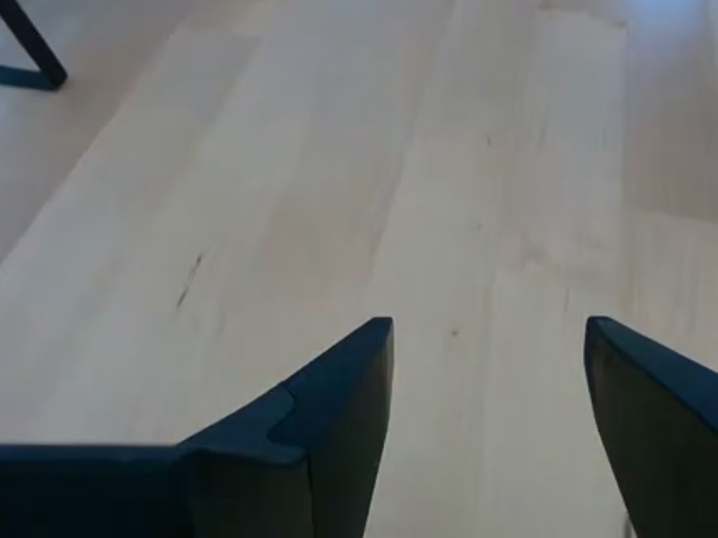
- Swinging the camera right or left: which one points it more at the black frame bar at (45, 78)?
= left
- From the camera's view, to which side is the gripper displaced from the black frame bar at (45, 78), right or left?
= right
